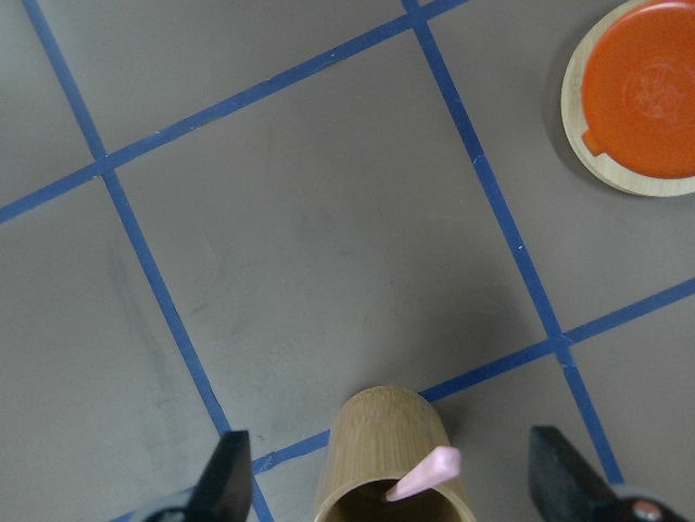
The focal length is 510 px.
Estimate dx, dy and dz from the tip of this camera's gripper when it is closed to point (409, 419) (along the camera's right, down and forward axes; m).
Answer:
(0.023, 0.035, 0.135)

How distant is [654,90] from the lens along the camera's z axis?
0.615 feet

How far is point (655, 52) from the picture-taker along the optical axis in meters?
0.181

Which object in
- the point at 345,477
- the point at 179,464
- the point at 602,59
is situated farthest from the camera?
the point at 179,464

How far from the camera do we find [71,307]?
1.181 feet

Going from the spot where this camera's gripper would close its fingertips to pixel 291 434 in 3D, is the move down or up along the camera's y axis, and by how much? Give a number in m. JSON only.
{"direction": "down", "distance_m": 0.065}

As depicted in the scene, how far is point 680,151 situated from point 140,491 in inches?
15.29

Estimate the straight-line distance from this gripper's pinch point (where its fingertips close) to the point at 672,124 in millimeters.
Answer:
157

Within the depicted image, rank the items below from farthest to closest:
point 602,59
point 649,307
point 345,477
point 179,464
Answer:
point 179,464, point 649,307, point 345,477, point 602,59

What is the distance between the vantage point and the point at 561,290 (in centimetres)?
34.2

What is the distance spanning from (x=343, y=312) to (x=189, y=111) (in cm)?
17.5

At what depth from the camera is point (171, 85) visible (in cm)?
34.7

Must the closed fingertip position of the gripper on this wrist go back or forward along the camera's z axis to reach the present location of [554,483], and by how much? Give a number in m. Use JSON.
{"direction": "back", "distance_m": 0.030}

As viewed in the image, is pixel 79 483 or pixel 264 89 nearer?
pixel 264 89

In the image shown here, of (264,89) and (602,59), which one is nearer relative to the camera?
(602,59)

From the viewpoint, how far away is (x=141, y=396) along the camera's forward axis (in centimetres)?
36.1

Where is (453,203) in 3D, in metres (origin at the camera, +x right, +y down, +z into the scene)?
(0.070, -0.039, 0.342)

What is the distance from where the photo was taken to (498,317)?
345 mm

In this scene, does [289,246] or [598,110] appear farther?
[289,246]

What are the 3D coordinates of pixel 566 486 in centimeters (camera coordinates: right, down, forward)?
(5.3, 5.5, 12.3)

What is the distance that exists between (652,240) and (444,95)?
0.170 m

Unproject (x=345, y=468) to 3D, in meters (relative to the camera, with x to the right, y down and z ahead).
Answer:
(-0.002, 0.101, 0.246)

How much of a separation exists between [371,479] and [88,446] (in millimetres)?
246

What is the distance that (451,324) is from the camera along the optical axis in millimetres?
347

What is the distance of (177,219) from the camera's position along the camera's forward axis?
1.156 ft

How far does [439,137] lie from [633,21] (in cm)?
16.4

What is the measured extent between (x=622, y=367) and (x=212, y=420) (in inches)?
11.30
